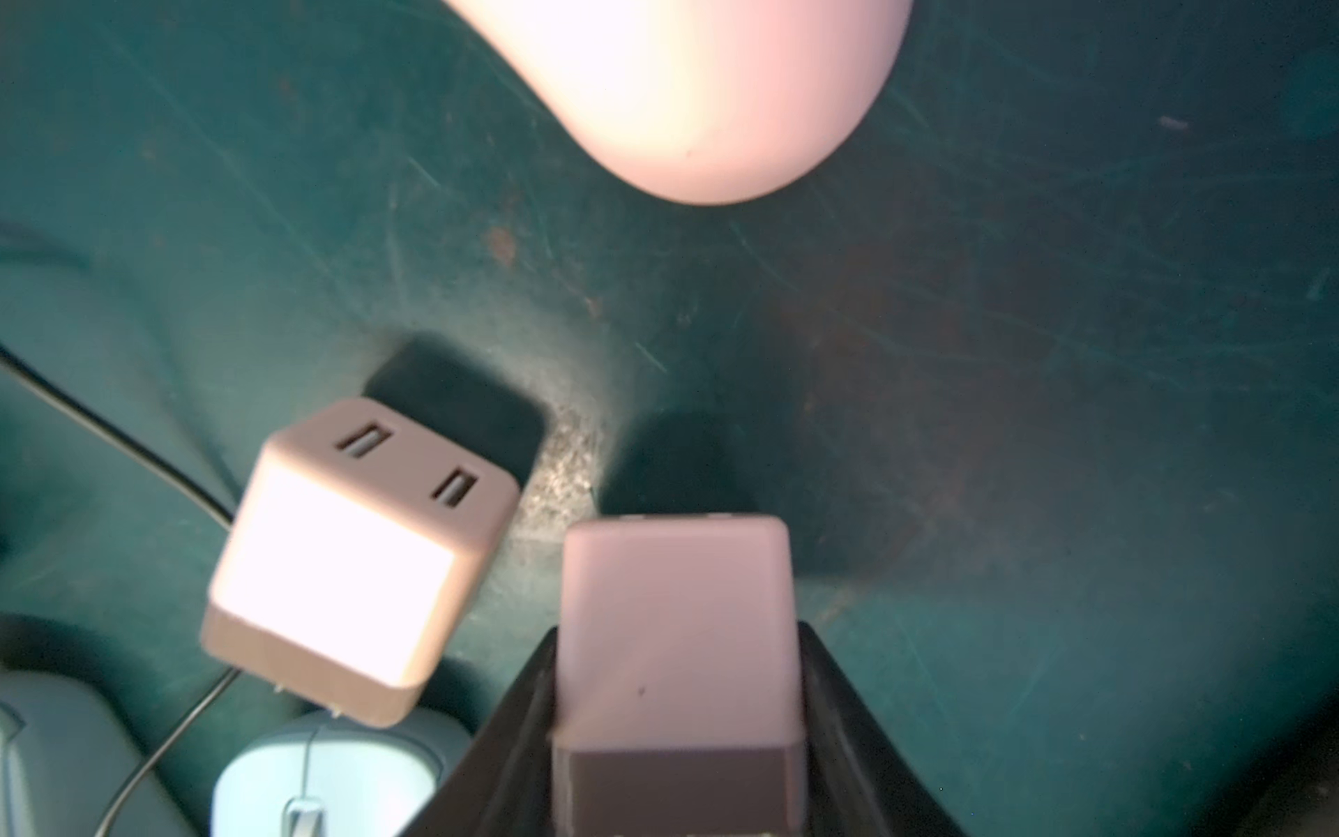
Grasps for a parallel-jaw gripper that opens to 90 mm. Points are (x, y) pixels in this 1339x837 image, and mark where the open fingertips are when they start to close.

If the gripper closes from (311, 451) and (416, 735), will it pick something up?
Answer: No

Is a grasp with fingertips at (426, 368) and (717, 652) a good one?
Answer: No

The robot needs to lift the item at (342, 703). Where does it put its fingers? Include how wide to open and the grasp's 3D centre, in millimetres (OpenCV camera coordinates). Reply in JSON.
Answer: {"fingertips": [[252, 457], [531, 598]], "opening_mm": 64, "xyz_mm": [-59, 27, 101]}

